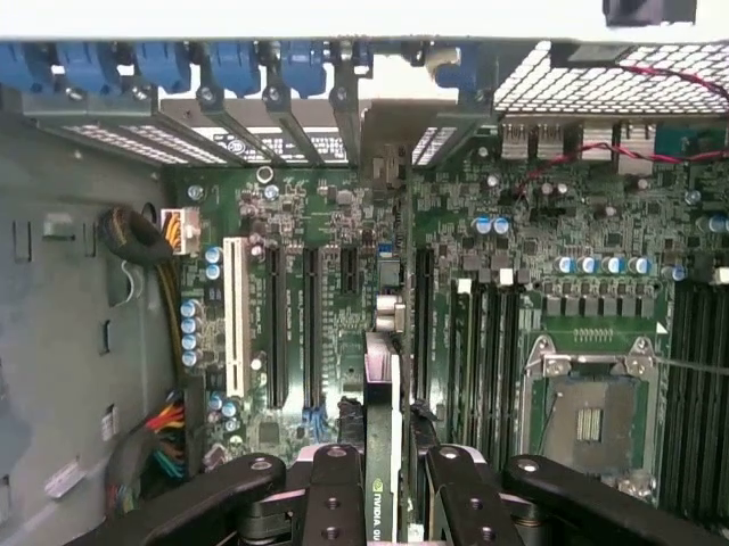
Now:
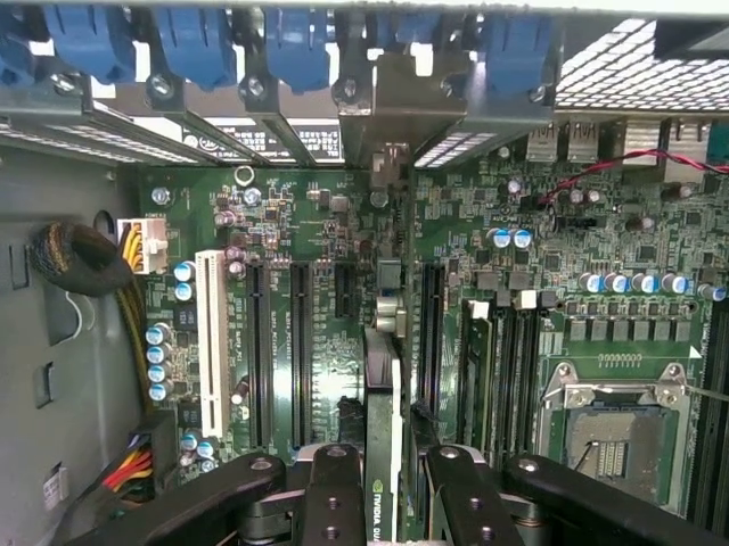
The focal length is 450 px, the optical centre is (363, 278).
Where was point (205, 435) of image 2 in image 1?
[229, 394]
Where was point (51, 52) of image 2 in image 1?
[132, 73]
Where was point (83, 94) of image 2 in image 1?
[153, 101]
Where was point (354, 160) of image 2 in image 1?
[356, 161]
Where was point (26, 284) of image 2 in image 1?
[94, 255]
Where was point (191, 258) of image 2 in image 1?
[220, 244]
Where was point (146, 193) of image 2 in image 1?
[183, 191]
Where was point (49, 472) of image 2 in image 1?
[105, 411]
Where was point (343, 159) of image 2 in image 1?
[347, 160]
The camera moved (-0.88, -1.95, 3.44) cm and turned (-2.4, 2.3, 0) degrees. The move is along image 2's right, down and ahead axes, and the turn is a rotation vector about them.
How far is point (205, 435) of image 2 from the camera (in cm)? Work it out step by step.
Same point in image 1: (229, 394)
Lens distortion: small
Corrected for the turn = (229, 394) rotated by (2.4, -2.3, 0) degrees = (211, 375)
Shift in y = 375 - 435 = -60 px
Pixels from centre = 375 - 278 = 97 px
Depth = (focal length * move down - pixels from centre * move ahead) / shift = (450 * (-1.95) - 97 * 3.44) / (-60) = (-877.5 - 333.68) / (-60) = -1211.18 / (-60) = 20.2 cm
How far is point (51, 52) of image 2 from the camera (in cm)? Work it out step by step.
Same point in image 1: (132, 73)
Lens distortion: small
Corrected for the turn = (132, 73) rotated by (2.4, -2.3, 0) degrees = (104, 45)
Shift in x = 104 - 51 = 53 px
Pixels from centre = 104 - 363 = -259 px
Depth = (focal length * move right - pixels from centre * move ahead) / shift = (450 * (-0.88) - (-259) * 3.44) / 53 = (-396 - (-890.96)) / 53 = 494.96 / 53 = 9.3 cm
